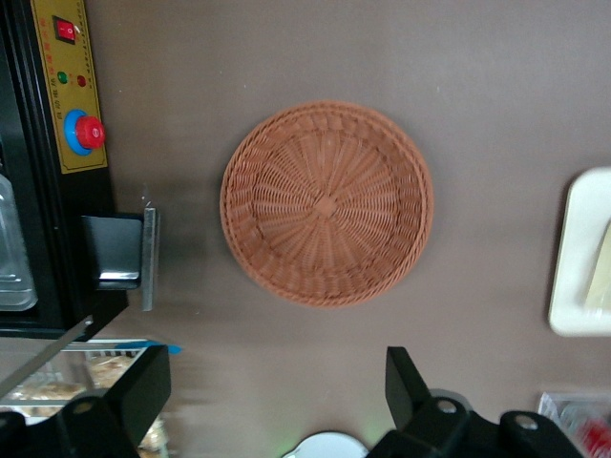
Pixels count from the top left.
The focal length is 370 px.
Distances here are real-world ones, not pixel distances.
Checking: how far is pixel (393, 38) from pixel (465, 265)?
0.351 meters
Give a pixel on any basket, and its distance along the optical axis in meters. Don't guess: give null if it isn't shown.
(326, 202), 0.547 meters
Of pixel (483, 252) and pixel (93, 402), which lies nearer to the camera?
pixel (93, 402)
